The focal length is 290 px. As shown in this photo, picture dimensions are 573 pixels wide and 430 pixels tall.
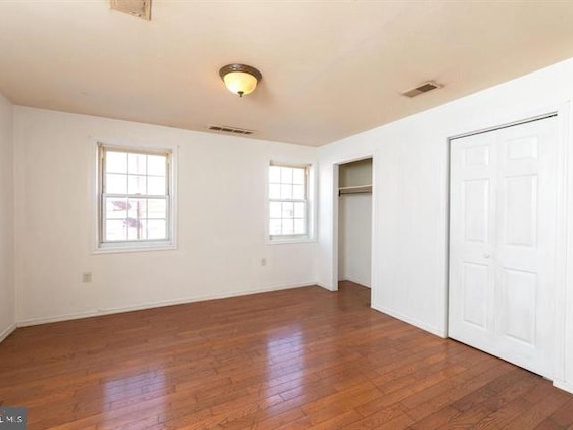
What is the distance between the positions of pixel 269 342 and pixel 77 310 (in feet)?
7.96

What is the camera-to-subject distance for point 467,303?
291 centimetres

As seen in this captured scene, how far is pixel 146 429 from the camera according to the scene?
170cm

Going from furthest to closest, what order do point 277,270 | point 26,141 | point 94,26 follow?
point 277,270
point 26,141
point 94,26

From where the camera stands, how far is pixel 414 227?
133 inches

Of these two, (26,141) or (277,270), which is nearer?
(26,141)

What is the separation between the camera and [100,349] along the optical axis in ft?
8.78

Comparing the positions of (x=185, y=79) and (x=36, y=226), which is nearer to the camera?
(x=185, y=79)

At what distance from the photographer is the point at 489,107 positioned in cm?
266

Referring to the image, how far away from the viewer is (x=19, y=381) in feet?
7.06

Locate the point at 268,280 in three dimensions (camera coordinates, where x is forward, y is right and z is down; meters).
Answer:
(4.72, -0.30, 1.07)

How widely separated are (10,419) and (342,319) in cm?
298

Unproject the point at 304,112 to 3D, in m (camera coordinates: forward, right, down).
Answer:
(3.31, 0.20, -1.17)

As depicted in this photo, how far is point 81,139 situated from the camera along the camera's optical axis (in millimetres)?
3403

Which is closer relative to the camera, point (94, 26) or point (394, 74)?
point (94, 26)

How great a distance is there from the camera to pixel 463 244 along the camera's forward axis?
2.94 meters

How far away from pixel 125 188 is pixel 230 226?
1.50m

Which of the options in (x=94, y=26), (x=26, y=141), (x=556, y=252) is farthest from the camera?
(x=26, y=141)

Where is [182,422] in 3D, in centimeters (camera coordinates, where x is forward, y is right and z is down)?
(177, -64, 129)

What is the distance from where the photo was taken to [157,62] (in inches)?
87.2

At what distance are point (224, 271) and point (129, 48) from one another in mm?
3091

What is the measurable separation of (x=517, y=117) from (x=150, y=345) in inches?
153

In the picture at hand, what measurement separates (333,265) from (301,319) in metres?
1.49
